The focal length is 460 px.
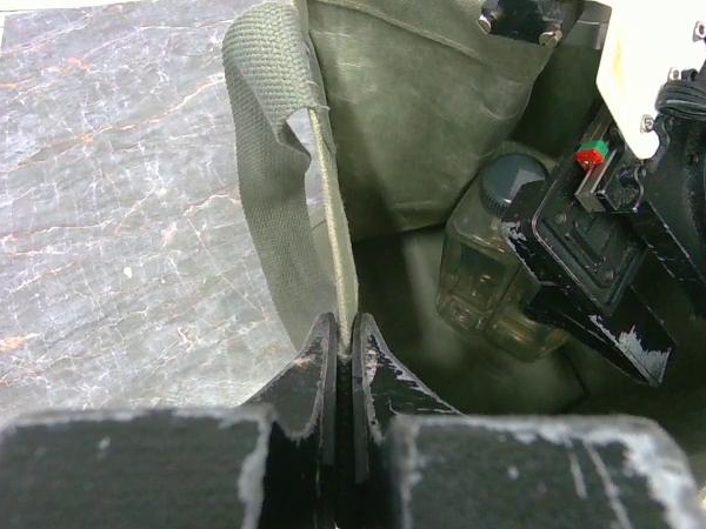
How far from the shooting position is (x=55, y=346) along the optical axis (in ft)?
1.296

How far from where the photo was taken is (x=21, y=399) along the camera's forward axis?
381mm

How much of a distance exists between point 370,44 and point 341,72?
1.8 centimetres

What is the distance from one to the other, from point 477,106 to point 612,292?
113 mm

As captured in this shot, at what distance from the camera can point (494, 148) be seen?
26.0 centimetres

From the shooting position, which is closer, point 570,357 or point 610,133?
point 610,133

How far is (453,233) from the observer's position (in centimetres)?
27.8

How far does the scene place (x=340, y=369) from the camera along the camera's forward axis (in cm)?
10.1

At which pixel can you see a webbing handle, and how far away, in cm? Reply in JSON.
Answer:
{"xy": [271, 159], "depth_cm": 15.2}

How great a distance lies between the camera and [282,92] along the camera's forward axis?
0.137 m

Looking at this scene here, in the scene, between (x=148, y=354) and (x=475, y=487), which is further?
(x=148, y=354)

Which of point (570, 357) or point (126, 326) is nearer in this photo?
point (570, 357)

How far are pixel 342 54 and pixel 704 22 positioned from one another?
0.415 feet

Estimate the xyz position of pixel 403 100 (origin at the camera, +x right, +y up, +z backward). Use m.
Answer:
(0.024, 0.081, -0.225)

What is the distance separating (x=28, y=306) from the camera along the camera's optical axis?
0.406 metres

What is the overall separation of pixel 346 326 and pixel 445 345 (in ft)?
0.885

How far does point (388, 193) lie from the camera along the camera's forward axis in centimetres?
30.3

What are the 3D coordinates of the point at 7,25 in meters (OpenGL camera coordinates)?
(-0.384, 0.266, -0.506)
